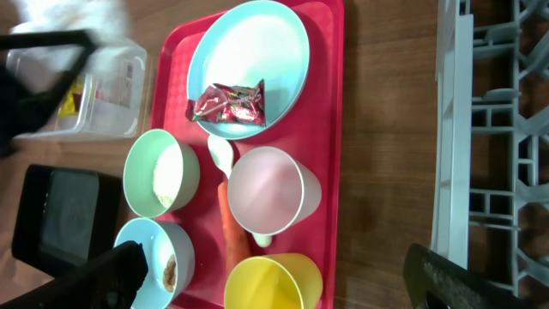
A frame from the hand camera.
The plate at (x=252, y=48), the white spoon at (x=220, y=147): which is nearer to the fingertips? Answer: the white spoon
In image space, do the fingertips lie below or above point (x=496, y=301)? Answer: above
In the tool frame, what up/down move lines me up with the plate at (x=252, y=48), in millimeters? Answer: 45 millimetres up
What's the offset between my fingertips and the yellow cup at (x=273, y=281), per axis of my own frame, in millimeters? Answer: 1 millimetre to the right, 176 millimetres down and 141 millimetres forward
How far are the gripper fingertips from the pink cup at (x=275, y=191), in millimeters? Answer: approximately 214 millimetres
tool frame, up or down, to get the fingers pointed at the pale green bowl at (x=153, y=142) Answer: down
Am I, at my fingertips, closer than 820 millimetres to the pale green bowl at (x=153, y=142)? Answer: yes
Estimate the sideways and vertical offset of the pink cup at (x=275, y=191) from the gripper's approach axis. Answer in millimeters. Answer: 3 millimetres right and 95 millimetres down
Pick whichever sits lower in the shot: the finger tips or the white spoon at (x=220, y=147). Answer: the finger tips
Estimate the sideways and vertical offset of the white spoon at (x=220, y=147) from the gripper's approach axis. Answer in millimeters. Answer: 70 millimetres left and 73 millimetres down
